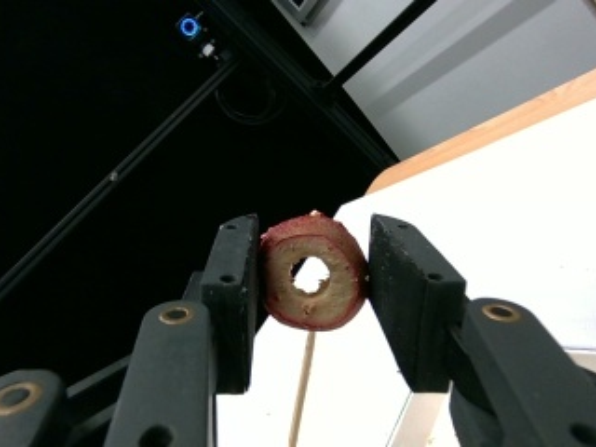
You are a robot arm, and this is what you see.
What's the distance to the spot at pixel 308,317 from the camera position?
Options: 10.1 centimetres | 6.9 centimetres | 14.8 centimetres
10.1 centimetres
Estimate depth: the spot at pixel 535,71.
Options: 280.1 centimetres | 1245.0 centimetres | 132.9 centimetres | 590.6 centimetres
132.9 centimetres
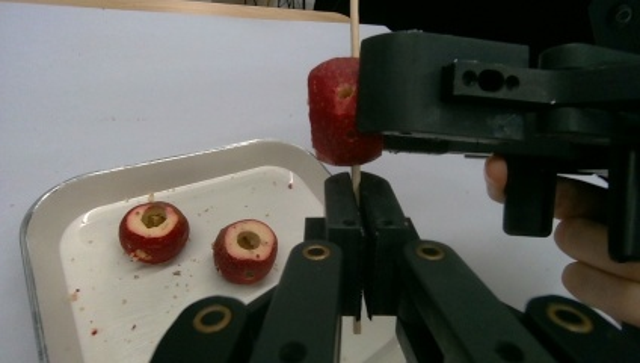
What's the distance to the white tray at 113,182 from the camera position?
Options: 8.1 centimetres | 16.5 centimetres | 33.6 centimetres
16.5 centimetres
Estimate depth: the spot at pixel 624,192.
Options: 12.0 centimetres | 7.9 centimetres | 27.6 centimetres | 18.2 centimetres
7.9 centimetres
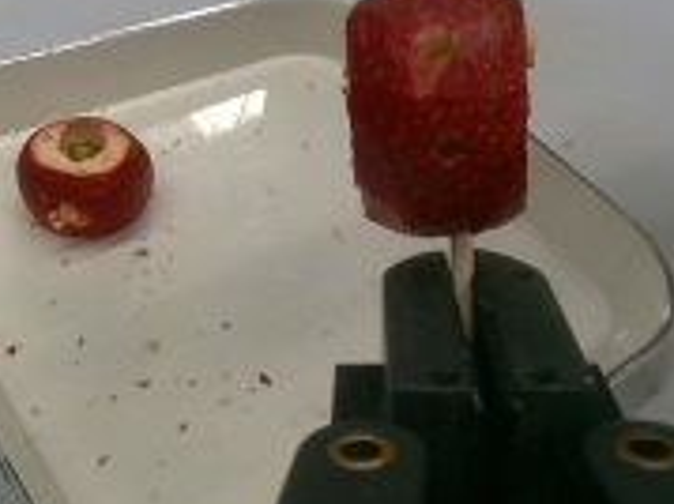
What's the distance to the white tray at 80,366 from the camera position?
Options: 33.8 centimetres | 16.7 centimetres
16.7 centimetres
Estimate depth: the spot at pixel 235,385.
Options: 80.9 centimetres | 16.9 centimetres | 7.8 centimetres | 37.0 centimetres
16.9 centimetres
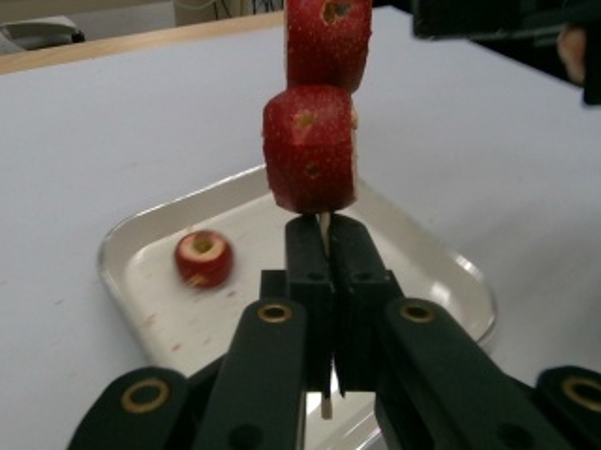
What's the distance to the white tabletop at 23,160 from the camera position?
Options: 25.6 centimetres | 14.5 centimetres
25.6 centimetres
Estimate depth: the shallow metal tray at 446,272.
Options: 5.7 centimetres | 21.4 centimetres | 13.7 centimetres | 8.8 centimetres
21.4 centimetres
